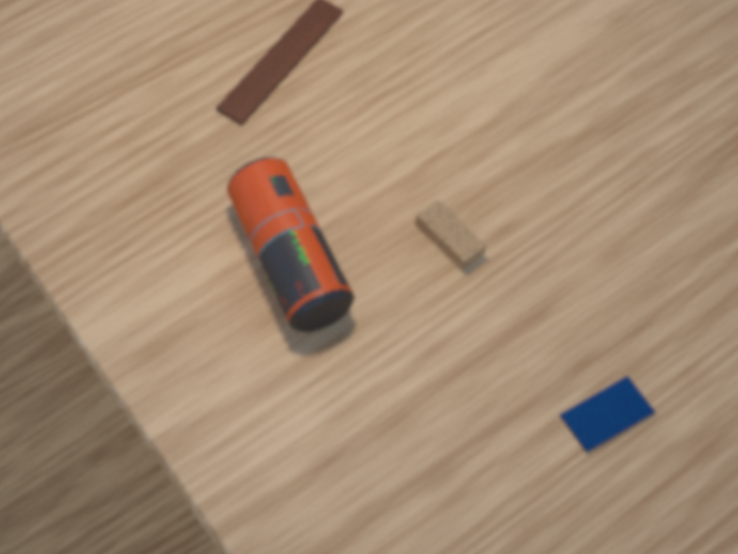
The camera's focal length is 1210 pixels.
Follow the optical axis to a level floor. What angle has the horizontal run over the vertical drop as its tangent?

approximately 29°

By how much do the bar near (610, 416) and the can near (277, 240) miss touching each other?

approximately 7 inches

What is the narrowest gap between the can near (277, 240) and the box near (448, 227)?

approximately 3 inches

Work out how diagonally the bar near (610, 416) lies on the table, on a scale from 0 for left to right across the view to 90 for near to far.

approximately 31°

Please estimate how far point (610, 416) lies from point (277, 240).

approximately 11 inches

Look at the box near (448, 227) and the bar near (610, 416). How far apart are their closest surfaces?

approximately 5 inches

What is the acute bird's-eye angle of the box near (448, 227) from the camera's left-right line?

approximately 49°

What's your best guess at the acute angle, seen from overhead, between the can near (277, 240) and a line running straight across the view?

approximately 65°

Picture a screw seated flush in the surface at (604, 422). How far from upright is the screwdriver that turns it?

approximately 0°

